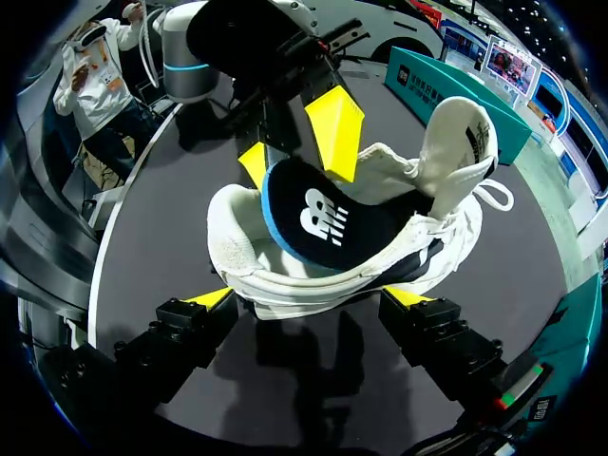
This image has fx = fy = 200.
The spot at (186, 190) and the spot at (332, 94): which one is nearer to the camera? -> The closer one is the spot at (332, 94).
Is distance camera to the spot at (181, 291) smaller than 43 centimeters? (Y/N) -> Y.
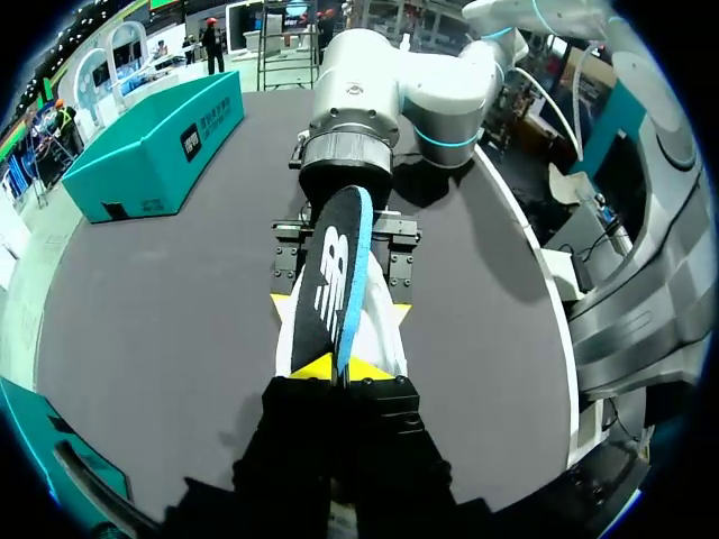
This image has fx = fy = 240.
The spot at (504, 352) and the spot at (528, 258): which one is nearer to the camera? -> The closer one is the spot at (504, 352).
Is distance camera to the spot at (211, 140) smaller than 20 centimeters? (Y/N) -> N.
